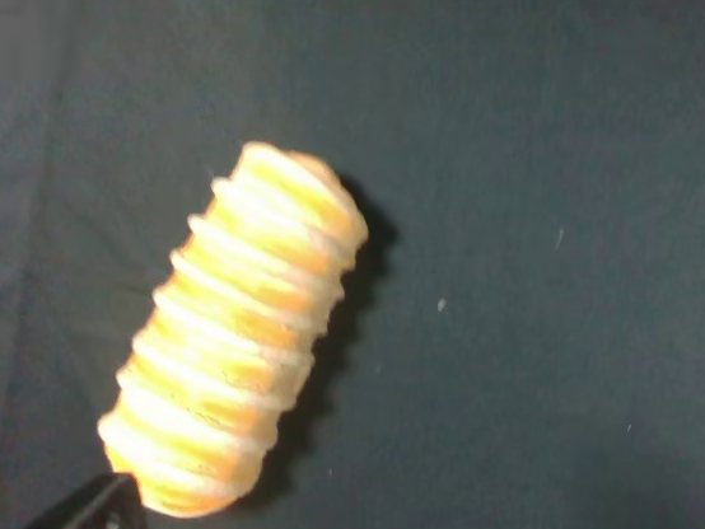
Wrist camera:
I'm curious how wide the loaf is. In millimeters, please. 64 mm
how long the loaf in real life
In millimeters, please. 144 mm
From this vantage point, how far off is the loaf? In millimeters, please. 279 mm
